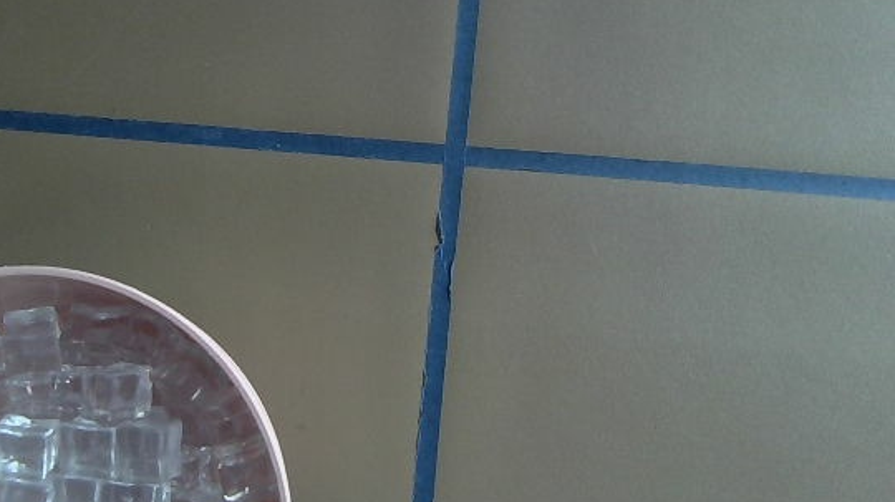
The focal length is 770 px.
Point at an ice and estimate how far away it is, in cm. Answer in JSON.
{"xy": [24, 446], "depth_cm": 32.5}
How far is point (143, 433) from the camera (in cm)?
32.4
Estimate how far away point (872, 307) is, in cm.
36.3
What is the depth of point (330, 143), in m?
0.38
